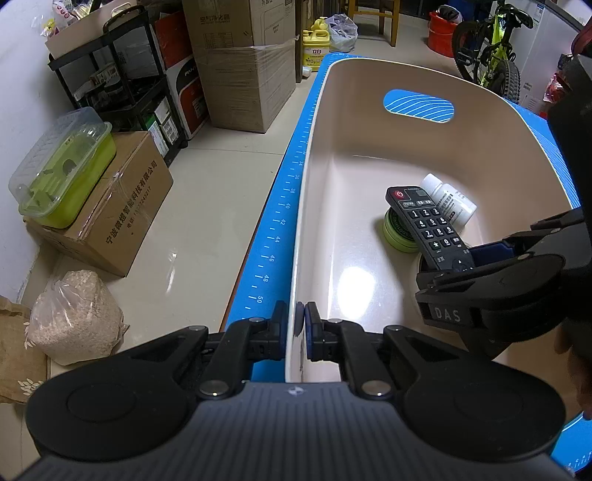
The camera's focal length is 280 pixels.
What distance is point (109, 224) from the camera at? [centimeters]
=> It's about 60.7 centimeters away.
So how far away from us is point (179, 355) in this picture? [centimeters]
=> Roughly 6.8 centimeters.
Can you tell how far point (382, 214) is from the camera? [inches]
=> It's 10.5 inches away.
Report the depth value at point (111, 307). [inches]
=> About 23.5 inches from the camera.
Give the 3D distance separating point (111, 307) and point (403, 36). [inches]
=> Estimated: 99.1 inches.
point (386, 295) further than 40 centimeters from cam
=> No
